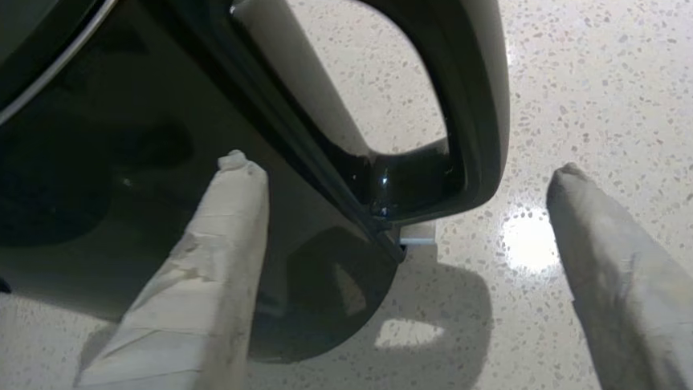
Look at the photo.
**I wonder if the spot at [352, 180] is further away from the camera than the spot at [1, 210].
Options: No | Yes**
Yes

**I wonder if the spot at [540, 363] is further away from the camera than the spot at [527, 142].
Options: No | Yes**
No

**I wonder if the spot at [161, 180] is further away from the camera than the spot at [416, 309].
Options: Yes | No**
No

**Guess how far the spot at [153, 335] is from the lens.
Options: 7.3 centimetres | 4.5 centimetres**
7.3 centimetres

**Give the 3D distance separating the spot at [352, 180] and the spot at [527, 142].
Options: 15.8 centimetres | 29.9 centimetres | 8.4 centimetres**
15.8 centimetres

